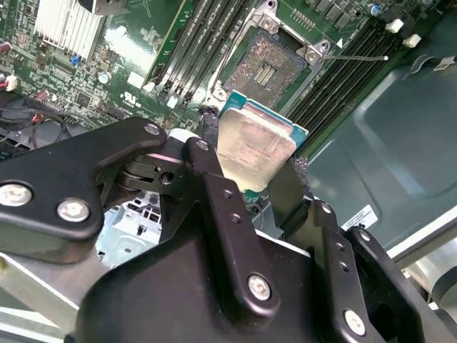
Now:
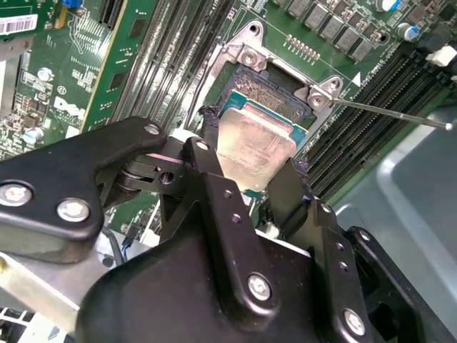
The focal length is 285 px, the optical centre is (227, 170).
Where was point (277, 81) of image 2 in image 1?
[284, 42]
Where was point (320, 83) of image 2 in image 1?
[315, 45]
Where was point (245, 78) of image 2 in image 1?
[262, 39]
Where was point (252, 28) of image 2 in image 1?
[270, 3]
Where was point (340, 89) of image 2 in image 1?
[328, 50]
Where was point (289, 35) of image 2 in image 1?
[294, 9]
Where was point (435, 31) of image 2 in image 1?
[391, 9]
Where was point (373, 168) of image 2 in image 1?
[351, 112]
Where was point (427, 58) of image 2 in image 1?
[385, 27]
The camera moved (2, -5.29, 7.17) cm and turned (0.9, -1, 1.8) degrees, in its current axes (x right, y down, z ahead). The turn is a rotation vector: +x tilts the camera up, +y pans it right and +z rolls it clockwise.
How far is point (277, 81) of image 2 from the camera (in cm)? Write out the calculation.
Match in image 1: (284, 42)
Lens distortion: small
With the camera's turn undone = (284, 42) rotated by (-0.9, 1, -1.8) degrees = (285, 45)
Shift in y = 45 - 81 = -36 px
Pixels from centre = 45 - 170 = -125 px
Depth = (focal length · move down - pixels from centre · move ahead) / shift = (285 · (-5.29) - (-125) · 7.17) / (-36) = (-1507.65 - (-896.25)) / (-36) = -611.4 / (-36) = 17.0 cm
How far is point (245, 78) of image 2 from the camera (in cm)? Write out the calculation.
Match in image 1: (262, 39)
Lens distortion: small
With the camera's turn undone = (262, 39) rotated by (-0.9, 1, -1.8) degrees = (263, 43)
Shift in y = 43 - 78 = -35 px
Pixels from centre = 43 - 170 = -127 px
Depth = (focal length · move down - pixels from centre · move ahead) / shift = (285 · (-5.29) - (-127) · 7.17) / (-35) = (-1507.65 - (-910.59)) / (-35) = -597.06 / (-35) = 17.1 cm
